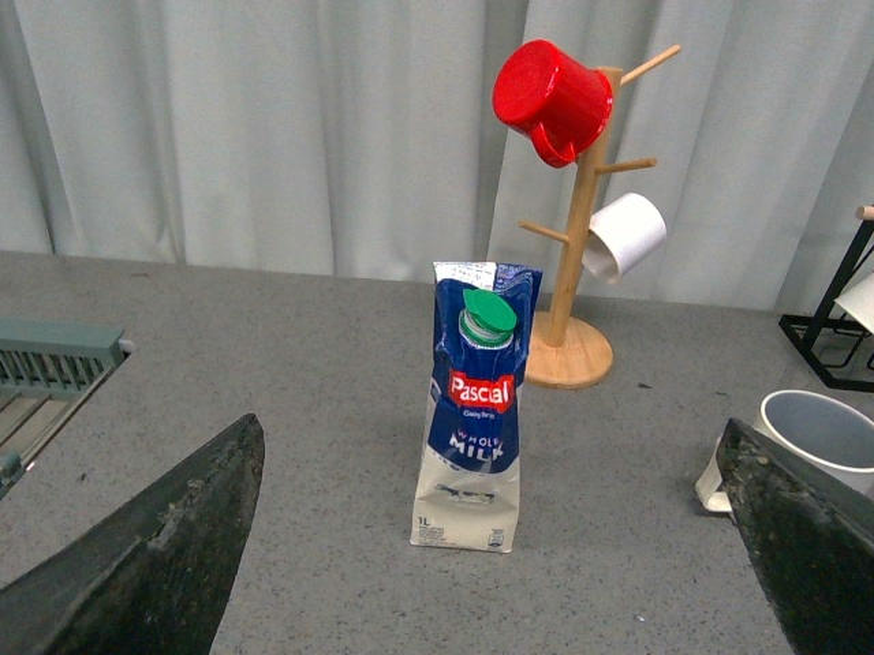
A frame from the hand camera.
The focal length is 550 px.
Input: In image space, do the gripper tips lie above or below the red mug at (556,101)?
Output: below
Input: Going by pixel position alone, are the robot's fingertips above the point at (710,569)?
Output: yes
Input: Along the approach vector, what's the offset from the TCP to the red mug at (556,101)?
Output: 35.7 centimetres
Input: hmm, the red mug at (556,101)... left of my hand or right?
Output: right
